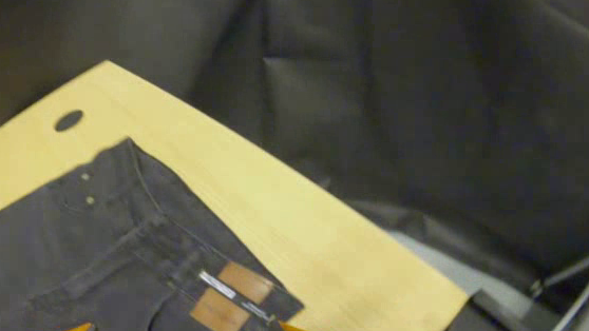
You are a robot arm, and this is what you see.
Query: Distance of pixel (440, 177) from the lens?
A. 48 cm B. 91 cm C. 26 cm
Result: B. 91 cm
Query: Distance of pixel (68, 132) from the lens?
A. 24 cm B. 75 cm C. 42 cm D. 13 cm
Result: C. 42 cm
Query: Distance of pixel (250, 32) from the lens?
A. 81 cm B. 50 cm
Result: A. 81 cm
Query: Distance of pixel (338, 188) from the lens?
A. 55 cm B. 26 cm C. 115 cm D. 242 cm
Result: C. 115 cm
Query: Distance of pixel (463, 135) from the lens?
A. 44 cm B. 78 cm
Result: B. 78 cm
Query: Distance of pixel (270, 236) from the lens?
A. 21 cm B. 30 cm
Result: B. 30 cm
